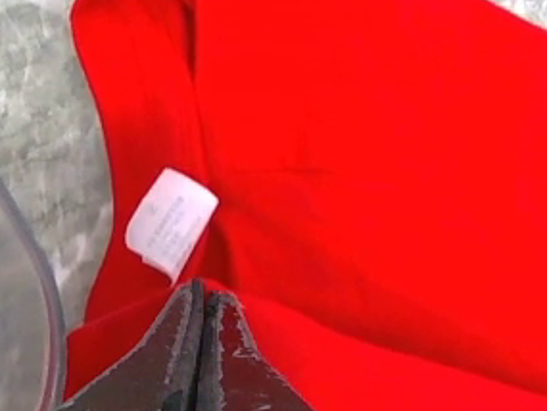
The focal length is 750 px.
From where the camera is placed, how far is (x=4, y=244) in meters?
0.215

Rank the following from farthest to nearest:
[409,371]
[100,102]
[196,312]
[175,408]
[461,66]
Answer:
1. [461,66]
2. [409,371]
3. [100,102]
4. [196,312]
5. [175,408]

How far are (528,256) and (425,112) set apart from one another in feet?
0.215

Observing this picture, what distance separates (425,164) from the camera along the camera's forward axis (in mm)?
256

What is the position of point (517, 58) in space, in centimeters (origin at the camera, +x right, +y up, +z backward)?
(8.6, 5.2, -27.2)

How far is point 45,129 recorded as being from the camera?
0.221 metres

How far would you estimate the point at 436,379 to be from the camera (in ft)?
0.803

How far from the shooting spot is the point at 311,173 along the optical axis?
241mm

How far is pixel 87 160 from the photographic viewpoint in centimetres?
22.5

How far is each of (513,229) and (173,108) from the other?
0.129m

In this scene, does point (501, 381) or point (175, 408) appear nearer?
point (175, 408)

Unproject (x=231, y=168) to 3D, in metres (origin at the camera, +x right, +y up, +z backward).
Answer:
(-0.013, 0.011, -0.231)

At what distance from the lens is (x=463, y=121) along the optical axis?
0.262 meters

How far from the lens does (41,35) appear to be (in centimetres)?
22.1

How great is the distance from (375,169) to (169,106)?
7.2 centimetres

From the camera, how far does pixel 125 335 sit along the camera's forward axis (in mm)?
208

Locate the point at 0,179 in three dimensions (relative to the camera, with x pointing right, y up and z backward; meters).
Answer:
(-0.080, 0.008, -0.216)

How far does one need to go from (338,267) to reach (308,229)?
17 millimetres

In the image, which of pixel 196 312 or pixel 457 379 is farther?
pixel 457 379

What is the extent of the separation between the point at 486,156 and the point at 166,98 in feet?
0.379

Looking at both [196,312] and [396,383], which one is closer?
[196,312]

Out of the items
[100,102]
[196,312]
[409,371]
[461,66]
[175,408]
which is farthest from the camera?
[461,66]

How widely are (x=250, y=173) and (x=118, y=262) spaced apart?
4.9cm
